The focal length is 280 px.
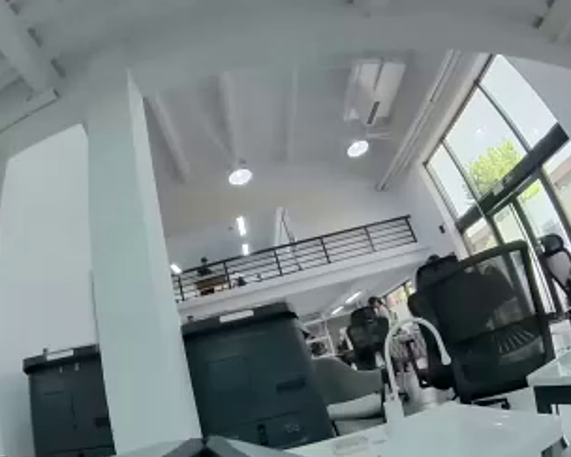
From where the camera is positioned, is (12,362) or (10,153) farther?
(10,153)

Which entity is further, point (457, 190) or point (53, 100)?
point (457, 190)

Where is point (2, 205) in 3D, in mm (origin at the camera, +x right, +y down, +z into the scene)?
(-1563, -241, 1164)

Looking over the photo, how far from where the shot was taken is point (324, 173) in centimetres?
722.2

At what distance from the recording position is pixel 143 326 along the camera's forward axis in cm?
69.8

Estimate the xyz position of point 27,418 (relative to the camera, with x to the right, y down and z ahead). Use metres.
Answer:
(-1.195, 0.845, 0.778)

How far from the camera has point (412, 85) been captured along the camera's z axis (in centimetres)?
528.0

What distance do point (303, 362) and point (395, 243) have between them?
6.487 meters

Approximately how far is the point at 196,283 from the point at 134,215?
5.576 m

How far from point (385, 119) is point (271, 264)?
12.883 ft

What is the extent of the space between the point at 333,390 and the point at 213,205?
5.629m

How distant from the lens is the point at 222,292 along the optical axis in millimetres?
5998

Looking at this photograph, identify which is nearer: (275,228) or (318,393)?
(318,393)

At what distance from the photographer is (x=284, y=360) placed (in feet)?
3.203

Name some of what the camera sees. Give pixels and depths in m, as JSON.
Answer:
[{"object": "sink counter", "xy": [451, 444], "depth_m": 0.616}]

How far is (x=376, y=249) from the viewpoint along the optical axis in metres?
6.830

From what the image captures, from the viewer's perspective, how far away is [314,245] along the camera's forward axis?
667.3 centimetres

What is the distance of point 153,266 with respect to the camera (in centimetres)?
80.2
